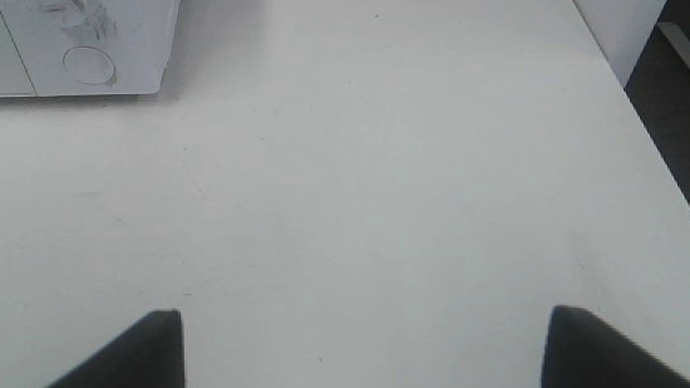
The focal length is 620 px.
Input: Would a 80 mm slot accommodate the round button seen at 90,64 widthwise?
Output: Yes.
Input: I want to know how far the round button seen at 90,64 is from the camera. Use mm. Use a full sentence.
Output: In this image, the depth of the round button seen at 90,64 is roughly 473 mm.
